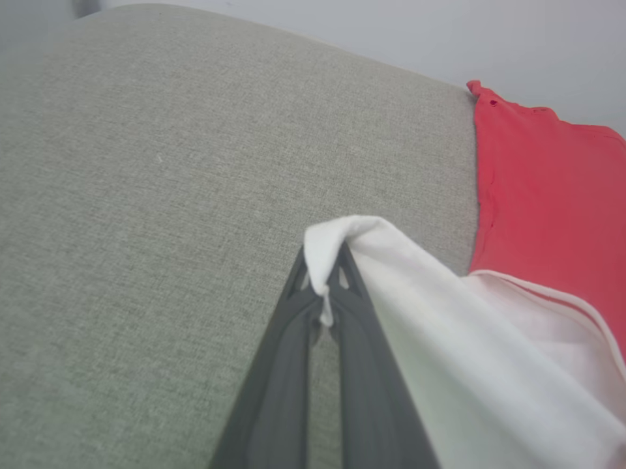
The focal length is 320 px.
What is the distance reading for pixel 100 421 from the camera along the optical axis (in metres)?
0.123

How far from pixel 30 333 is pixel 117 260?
0.139 ft

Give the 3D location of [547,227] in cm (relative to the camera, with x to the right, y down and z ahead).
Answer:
(15.9, -0.5, 20.3)

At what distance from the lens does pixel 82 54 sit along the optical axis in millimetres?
257

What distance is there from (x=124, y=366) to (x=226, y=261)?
2.31 inches

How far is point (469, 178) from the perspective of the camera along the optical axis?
0.223 metres

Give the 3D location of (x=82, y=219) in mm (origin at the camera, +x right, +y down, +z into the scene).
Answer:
(-115, -8, 166)

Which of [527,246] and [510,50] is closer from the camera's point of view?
[527,246]

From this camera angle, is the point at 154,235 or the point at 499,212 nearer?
the point at 154,235

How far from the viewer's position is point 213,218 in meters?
0.174

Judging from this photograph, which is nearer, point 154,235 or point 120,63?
point 154,235

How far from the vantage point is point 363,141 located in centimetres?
23.0

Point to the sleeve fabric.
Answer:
[445,339]

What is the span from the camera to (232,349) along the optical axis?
0.459ft

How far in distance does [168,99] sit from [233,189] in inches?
3.92

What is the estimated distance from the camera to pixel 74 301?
144 millimetres

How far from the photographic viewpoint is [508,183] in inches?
8.83

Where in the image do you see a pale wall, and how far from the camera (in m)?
(510,39), 0.444 m

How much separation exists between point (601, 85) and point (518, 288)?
0.516 meters
